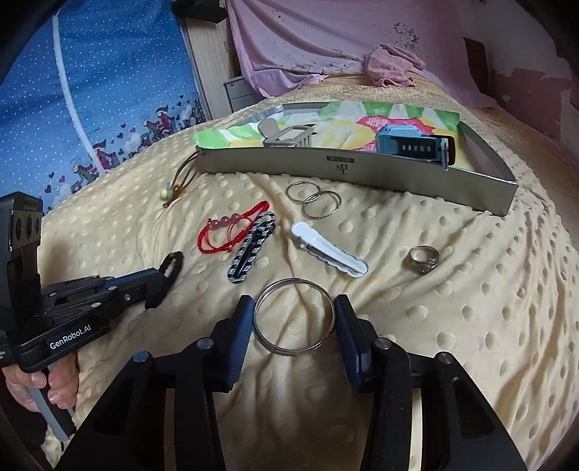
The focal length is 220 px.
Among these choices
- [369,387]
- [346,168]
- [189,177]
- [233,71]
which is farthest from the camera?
[233,71]

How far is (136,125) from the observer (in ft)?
2.220

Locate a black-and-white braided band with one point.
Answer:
(252,250)

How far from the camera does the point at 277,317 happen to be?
0.355ft

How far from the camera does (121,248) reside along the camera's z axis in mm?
172

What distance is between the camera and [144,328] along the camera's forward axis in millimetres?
115

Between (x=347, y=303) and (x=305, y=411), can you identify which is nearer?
(x=305, y=411)

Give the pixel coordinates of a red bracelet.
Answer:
(224, 232)

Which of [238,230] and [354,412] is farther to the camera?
[238,230]

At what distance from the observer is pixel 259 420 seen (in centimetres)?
7.4

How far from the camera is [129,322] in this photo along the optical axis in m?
0.122

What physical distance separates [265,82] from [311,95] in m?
0.659

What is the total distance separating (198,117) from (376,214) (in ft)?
4.130

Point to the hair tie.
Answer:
(174, 261)

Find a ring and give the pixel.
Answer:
(422, 259)

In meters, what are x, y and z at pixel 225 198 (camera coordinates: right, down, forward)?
(-0.059, -0.041, 0.193)

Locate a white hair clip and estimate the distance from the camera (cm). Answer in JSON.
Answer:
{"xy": [329, 250], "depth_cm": 13.2}

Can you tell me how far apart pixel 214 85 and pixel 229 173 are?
53.96 inches

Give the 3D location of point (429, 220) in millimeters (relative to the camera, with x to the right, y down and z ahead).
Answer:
(98, -16, 134)

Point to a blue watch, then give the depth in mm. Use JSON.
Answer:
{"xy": [413, 145], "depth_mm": 149}

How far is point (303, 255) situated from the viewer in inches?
5.43

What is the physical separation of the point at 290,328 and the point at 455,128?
39.0 centimetres

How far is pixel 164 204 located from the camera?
21.1 cm
